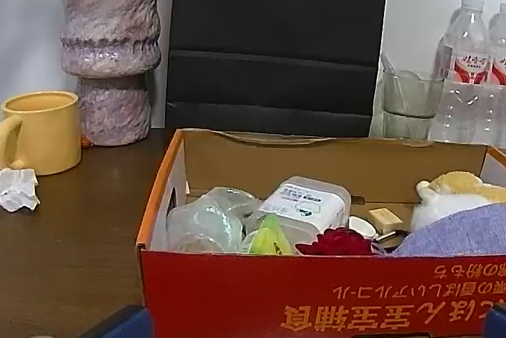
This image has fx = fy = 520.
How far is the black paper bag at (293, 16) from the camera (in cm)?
60.6
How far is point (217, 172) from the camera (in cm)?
50.5
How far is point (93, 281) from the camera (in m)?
0.363
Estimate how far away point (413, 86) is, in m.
0.723
